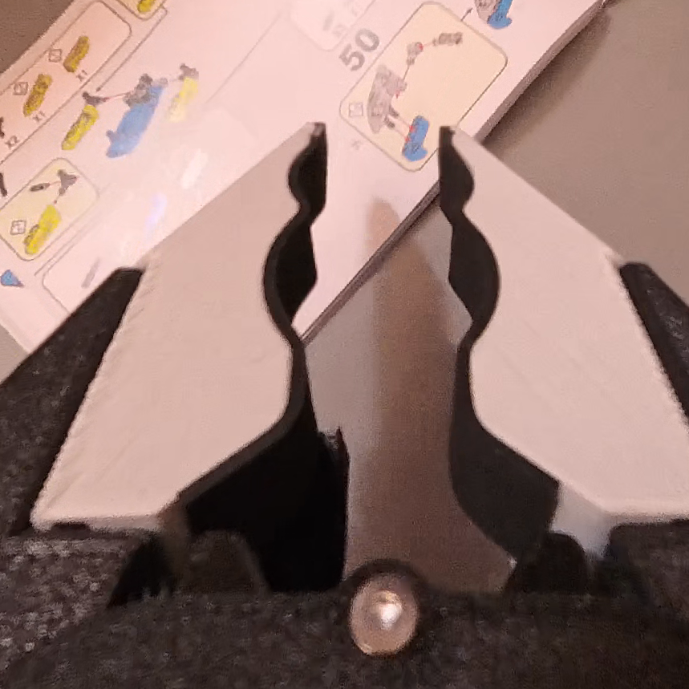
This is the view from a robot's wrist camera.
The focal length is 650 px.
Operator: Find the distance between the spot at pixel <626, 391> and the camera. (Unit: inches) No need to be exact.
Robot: 3 inches.
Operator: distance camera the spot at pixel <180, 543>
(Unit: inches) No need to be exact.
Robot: 3 inches.
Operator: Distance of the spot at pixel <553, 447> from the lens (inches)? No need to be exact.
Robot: 3 inches.
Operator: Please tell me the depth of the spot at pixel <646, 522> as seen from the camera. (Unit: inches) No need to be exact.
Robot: 3 inches.
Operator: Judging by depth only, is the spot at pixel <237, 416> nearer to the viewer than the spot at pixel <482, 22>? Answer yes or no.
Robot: Yes.
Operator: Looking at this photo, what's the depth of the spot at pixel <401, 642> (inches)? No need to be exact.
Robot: 2 inches.
